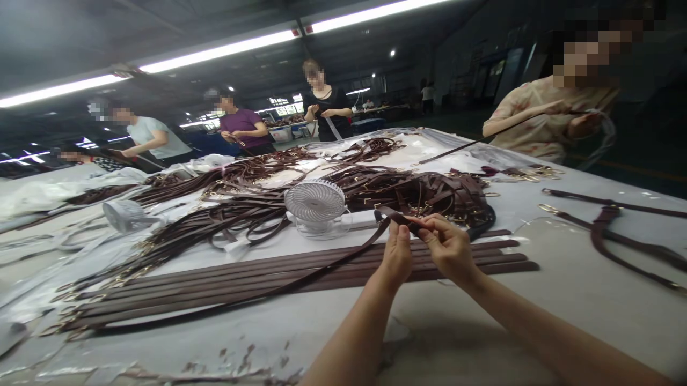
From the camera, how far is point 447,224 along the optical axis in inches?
10.65

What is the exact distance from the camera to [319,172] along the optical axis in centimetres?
103.8

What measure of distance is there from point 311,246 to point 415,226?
13.11 inches

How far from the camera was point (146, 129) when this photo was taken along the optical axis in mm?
1909

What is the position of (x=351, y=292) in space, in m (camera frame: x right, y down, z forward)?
(0.002, 0.259, 0.335)

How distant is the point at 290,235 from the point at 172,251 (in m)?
0.419

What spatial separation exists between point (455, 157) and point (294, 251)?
888 millimetres

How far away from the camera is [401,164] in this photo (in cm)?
89.8

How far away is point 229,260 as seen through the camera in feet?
1.609

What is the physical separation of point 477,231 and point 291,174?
100.7cm

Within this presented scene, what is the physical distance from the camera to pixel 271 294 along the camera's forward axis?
0.355m

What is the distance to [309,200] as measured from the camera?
0.457 m

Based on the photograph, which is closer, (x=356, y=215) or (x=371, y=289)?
(x=371, y=289)

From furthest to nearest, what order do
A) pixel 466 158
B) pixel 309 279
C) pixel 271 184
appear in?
pixel 271 184 > pixel 466 158 > pixel 309 279

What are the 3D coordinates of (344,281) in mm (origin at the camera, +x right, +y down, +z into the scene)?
(-12, 247, 358)

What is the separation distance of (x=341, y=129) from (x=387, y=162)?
44.55 inches

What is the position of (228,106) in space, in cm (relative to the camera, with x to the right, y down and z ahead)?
(-117.1, -112.7, 162.8)

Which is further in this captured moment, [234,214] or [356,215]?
[234,214]

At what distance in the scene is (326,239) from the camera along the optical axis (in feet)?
1.641

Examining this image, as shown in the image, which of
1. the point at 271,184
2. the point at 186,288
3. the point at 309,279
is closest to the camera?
the point at 309,279

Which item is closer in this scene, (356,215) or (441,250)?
(441,250)

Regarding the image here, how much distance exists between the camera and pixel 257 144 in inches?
78.92

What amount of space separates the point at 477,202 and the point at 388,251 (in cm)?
34.6
